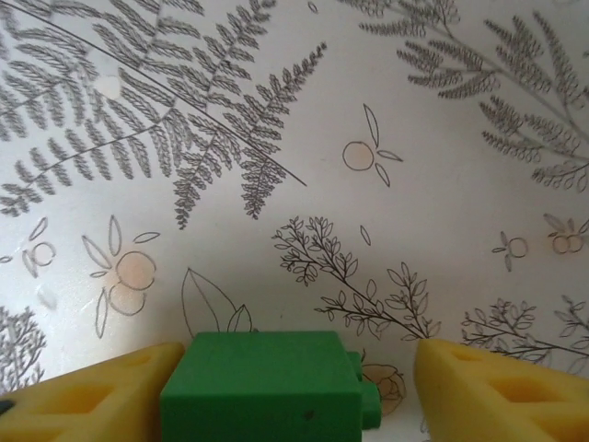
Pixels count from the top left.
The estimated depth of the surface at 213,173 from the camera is ten centimetres.
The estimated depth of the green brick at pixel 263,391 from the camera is seven centimetres.
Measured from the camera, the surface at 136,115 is nine centimetres away.
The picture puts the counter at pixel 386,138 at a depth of ten centimetres.
